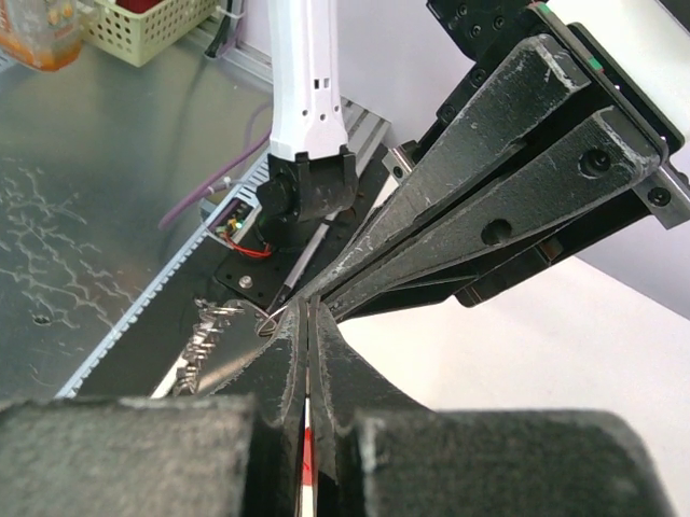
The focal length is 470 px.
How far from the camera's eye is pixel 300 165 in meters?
0.423

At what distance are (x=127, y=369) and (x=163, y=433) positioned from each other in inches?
17.41

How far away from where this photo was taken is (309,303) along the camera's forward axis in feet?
0.475

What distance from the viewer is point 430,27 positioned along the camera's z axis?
0.640 meters

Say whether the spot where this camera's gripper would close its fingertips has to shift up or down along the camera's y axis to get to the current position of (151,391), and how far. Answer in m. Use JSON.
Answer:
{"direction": "down", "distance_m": 0.106}

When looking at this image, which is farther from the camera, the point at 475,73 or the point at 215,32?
the point at 215,32

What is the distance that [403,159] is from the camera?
208 mm

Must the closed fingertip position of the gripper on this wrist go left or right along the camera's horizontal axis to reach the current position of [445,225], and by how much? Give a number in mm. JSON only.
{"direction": "right", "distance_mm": 44}

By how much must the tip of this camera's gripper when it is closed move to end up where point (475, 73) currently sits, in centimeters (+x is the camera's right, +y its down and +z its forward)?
(5.5, -7.8, 0.8)

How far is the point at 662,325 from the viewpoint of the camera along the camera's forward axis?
2.334 ft

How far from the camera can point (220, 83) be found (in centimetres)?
68.1

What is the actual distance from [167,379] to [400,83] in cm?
53.9

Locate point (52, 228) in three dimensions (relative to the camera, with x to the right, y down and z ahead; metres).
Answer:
(-0.309, -0.031, 0.467)

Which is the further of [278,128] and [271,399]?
[278,128]

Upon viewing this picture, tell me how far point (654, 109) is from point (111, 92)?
0.639m

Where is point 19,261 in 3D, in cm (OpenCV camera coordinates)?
(-32.4, 0.3, 43.8)

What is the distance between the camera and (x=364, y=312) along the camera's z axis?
0.186 metres

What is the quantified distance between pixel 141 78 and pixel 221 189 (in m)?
0.220

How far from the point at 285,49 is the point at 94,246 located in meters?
0.283

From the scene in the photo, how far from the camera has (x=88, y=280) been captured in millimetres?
452

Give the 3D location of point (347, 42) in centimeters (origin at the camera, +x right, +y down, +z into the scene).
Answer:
(0.3, -32.6, 70.0)

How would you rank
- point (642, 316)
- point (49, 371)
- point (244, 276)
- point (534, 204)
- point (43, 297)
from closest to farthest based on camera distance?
1. point (534, 204)
2. point (49, 371)
3. point (43, 297)
4. point (244, 276)
5. point (642, 316)

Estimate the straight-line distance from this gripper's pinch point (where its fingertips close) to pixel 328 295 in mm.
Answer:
14

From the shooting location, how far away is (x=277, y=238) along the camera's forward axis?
0.525 meters

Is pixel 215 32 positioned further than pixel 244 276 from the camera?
Yes

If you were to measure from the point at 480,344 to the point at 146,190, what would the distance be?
44.5 centimetres

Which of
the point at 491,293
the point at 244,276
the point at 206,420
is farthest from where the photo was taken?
the point at 244,276
